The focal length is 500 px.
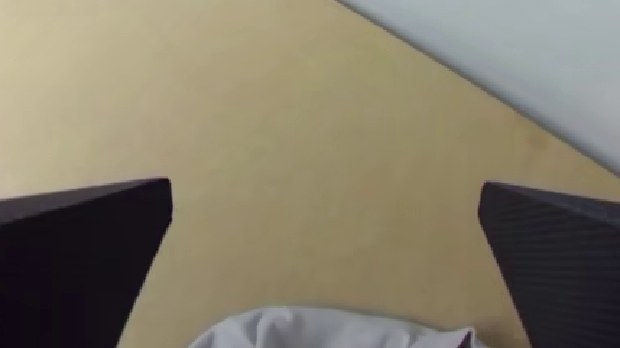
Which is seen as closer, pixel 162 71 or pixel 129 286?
pixel 129 286

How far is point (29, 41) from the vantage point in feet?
1.352

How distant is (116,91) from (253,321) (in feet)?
0.719

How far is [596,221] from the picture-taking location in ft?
0.217

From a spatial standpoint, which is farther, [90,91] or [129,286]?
[90,91]

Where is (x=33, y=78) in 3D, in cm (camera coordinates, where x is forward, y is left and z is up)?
(39.3, 24.9, 7.4)

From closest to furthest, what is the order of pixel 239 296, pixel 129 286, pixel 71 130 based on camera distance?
1. pixel 129 286
2. pixel 239 296
3. pixel 71 130

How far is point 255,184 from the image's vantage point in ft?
1.176

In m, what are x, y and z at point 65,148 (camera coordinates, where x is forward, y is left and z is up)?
(0.361, 0.193, 0.013)

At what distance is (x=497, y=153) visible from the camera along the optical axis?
37.9 cm

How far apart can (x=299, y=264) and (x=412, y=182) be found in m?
0.104

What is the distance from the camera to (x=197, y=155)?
0.367 meters

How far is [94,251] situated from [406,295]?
0.273 m

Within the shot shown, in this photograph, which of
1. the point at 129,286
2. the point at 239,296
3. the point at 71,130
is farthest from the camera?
the point at 71,130

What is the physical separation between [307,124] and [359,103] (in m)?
0.047

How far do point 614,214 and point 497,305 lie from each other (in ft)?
0.923

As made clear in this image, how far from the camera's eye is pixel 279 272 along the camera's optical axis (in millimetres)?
329

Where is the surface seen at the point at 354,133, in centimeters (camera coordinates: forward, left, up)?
(38.3, -3.5, 3.1)

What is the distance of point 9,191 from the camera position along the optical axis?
33.9 centimetres

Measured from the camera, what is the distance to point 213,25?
430 millimetres

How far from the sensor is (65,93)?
1.267 ft

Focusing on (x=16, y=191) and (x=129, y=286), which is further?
(x=16, y=191)

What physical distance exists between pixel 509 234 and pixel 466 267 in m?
0.253
